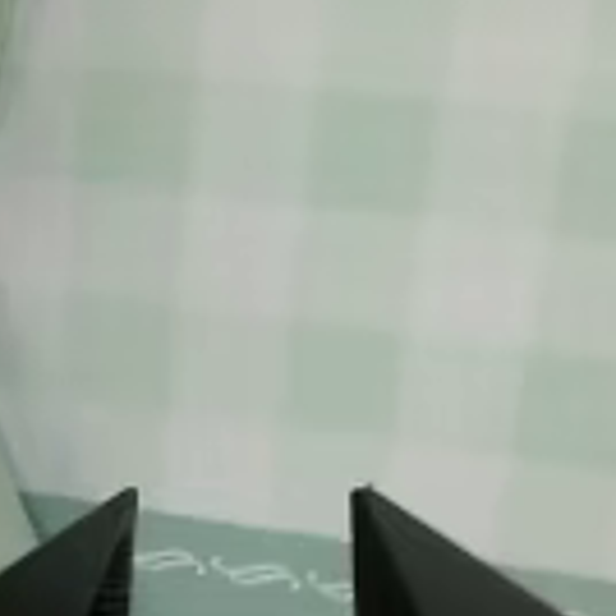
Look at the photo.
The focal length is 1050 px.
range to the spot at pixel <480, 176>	34.2cm
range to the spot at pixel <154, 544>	38.1cm
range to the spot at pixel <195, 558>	38.0cm
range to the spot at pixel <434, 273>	34.9cm
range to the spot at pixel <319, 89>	34.1cm
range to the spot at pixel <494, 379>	35.3cm
